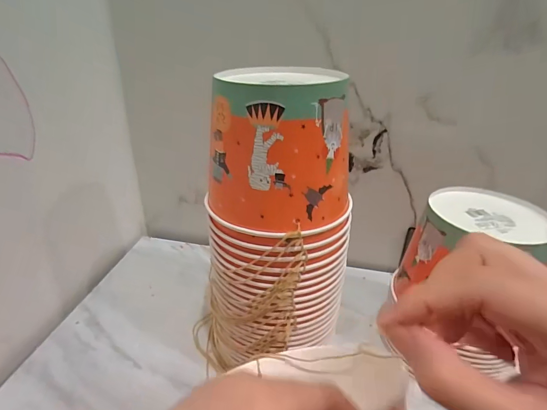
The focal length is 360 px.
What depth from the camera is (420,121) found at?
535mm

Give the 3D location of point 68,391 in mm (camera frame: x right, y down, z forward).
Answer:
(-244, 223, 413)

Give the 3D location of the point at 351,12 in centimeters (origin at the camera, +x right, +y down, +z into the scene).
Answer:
(10.4, -26.1, 48.7)

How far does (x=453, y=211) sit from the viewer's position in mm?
427

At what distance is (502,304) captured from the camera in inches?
5.69

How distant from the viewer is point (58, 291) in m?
0.511

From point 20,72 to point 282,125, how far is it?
0.343 meters

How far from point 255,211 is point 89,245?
369 mm

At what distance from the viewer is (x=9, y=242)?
41.5 cm

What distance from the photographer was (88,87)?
0.529 m

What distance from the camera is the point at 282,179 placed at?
0.318 m

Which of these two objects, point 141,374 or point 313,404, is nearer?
point 313,404

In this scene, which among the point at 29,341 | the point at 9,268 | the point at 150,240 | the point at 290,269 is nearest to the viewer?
the point at 290,269

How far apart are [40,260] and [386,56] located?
551 mm

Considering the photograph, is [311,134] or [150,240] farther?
[150,240]

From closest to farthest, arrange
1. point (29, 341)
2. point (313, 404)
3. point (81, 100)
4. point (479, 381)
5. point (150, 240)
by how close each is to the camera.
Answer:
point (479, 381) → point (313, 404) → point (29, 341) → point (81, 100) → point (150, 240)

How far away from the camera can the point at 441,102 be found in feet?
1.719

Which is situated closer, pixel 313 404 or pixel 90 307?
pixel 313 404

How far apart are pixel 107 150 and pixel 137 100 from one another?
14.2 cm

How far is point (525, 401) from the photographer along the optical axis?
14.3cm

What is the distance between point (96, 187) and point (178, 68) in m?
0.318

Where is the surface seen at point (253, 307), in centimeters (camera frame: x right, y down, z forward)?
(-2.2, 10.9, 37.8)

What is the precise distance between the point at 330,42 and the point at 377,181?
22.8 cm
